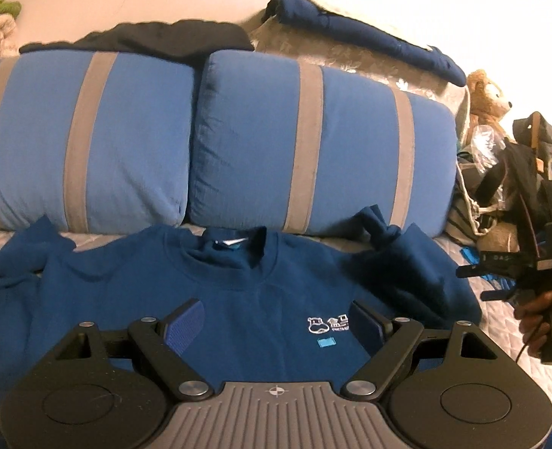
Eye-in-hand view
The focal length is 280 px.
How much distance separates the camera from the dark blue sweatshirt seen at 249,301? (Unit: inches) It's roughly 13.5in from the lens.
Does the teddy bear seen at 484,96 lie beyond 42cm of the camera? yes
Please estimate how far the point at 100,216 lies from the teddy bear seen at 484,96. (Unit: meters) Around 1.172m.
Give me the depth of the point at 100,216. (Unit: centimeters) Roughly 40.2cm.
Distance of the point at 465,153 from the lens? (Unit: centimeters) The point at 465,153 sits about 61.1cm away.
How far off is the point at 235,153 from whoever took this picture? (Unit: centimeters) The camera is 45.1cm from the point at 235,153.
